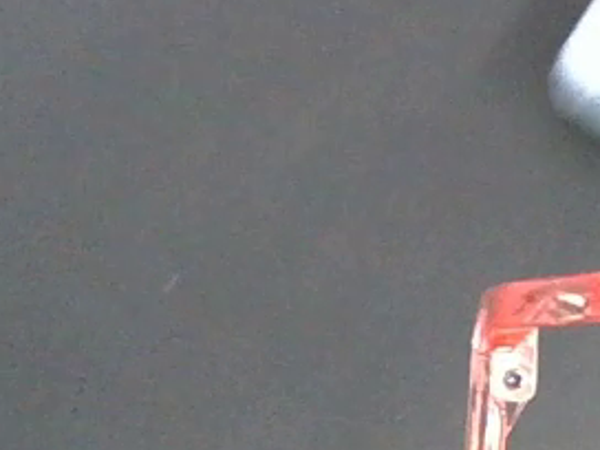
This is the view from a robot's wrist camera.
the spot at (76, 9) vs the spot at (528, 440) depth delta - 80 millimetres.
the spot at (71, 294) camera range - 342 millimetres.
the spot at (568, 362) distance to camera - 293 millimetres.
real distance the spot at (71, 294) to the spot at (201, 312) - 47 millimetres.
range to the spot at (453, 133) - 322 millimetres.
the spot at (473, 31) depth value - 330 millimetres.
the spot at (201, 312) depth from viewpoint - 329 millimetres.
